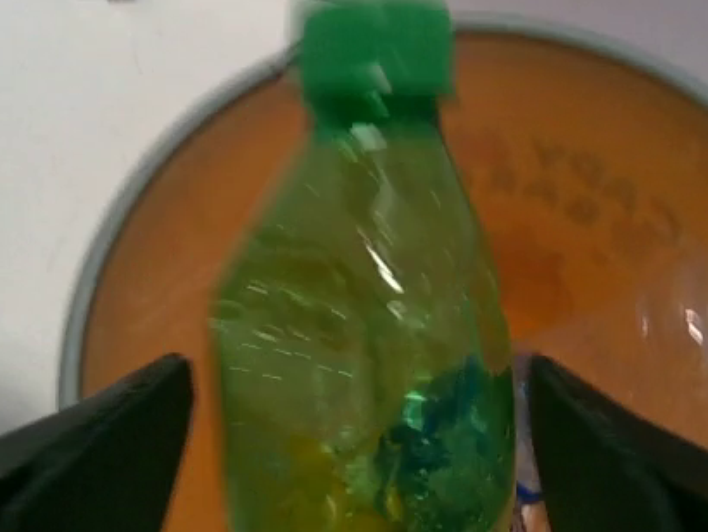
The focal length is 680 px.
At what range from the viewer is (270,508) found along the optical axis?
134 millimetres

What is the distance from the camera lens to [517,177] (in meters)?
0.312

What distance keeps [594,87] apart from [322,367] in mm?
178

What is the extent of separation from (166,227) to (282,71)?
0.070 metres

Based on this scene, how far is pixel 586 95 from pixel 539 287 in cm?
14.4

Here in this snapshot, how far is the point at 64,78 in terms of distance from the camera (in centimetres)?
60.3

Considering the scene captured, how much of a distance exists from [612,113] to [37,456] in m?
0.235

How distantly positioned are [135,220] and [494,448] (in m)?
0.146

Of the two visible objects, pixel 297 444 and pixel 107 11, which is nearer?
pixel 297 444

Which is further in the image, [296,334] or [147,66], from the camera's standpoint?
[147,66]

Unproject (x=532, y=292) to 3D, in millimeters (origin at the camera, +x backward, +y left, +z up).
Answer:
(-384, -103, -15)

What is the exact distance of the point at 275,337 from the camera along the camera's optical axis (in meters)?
0.136

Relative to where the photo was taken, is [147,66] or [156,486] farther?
[147,66]

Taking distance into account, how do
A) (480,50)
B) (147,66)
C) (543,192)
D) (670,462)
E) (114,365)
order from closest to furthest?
(670,462) → (114,365) → (480,50) → (543,192) → (147,66)

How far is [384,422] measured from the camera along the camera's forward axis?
0.130 metres

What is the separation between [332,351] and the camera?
0.133m

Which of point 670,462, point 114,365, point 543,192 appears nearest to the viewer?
point 670,462

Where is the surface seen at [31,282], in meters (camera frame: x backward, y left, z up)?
(-0.507, 0.237, -0.012)

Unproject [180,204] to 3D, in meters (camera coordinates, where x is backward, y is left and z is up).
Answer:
(-0.245, 0.061, 0.022)

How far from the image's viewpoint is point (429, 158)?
139 mm

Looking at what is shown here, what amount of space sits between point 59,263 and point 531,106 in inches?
15.00

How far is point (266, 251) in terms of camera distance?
5.61 inches

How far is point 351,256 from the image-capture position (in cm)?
13.6
